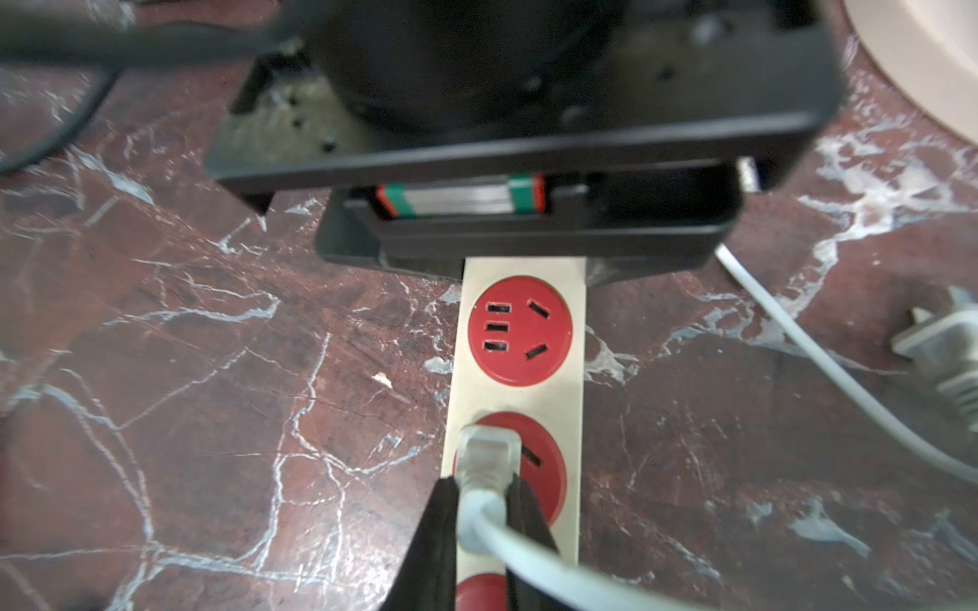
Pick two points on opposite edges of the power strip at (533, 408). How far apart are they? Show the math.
Actual span ≈ 4.5 cm
Opposite edges: (448, 406), (582, 410)
Span in the image = √((582 - 448)² + (410 - 406)²) = 134 px
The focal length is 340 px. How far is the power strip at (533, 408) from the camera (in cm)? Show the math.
Distance = focal length · actual span / span in the image = 340 · 4.5 / 134 = 11.4 cm
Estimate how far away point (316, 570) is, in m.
0.140
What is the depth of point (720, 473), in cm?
13.5
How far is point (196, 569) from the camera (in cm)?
14.4
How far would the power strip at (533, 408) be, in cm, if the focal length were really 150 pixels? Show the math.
Distance = focal length · actual span / span in the image = 150 · 4.5 / 134 = 5.0 cm
